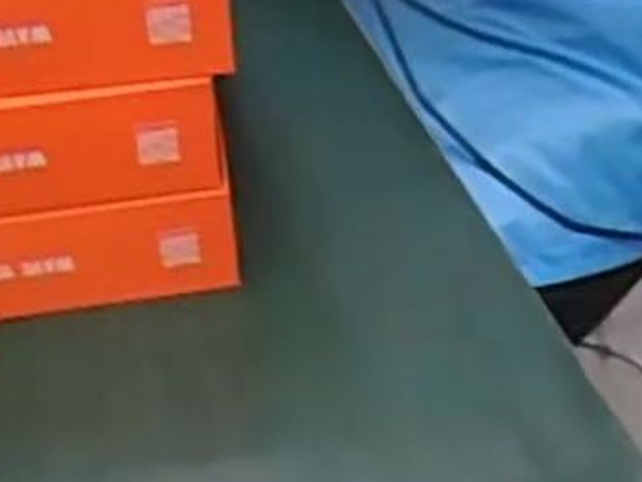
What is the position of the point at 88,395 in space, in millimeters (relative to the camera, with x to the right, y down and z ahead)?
(-97, 64, 584)

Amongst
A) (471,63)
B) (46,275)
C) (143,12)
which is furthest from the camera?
(471,63)

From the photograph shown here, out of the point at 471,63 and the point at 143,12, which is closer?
the point at 143,12

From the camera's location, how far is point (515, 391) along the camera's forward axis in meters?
0.58

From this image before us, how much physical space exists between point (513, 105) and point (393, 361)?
1.222 feet

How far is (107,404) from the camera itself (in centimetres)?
57.6

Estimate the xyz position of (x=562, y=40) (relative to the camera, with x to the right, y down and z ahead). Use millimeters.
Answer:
(166, -137, 933)

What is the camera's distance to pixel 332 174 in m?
0.70

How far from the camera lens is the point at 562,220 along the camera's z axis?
2.978ft

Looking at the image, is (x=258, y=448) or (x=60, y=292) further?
(x=60, y=292)

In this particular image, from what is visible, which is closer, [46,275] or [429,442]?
[429,442]

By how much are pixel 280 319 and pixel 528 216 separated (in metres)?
0.32

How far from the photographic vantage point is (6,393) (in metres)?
0.59

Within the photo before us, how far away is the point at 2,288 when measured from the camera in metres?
0.61

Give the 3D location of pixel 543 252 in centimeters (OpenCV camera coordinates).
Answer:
(14.7, 0.7, 90.9)

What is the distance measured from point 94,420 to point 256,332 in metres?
0.08

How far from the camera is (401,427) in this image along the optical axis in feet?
1.85

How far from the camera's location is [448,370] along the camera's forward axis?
1.940ft

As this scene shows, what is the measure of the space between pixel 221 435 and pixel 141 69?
0.15 metres

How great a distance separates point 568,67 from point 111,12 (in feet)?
1.53

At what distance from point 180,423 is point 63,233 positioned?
103 millimetres

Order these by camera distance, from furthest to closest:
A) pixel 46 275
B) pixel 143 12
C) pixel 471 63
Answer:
pixel 471 63 → pixel 46 275 → pixel 143 12

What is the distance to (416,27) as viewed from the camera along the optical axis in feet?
3.07
